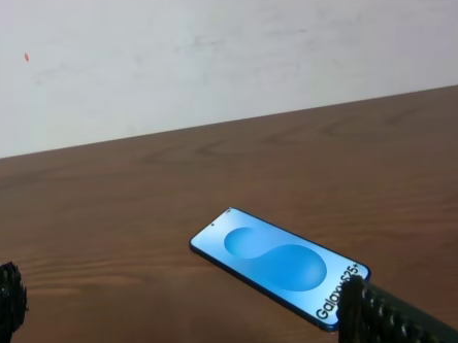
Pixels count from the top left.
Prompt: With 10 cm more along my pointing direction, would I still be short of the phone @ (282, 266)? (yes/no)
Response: Yes

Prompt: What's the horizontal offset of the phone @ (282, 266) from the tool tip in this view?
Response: 0.092 m right

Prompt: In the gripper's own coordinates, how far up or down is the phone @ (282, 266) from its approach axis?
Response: 0.133 m down

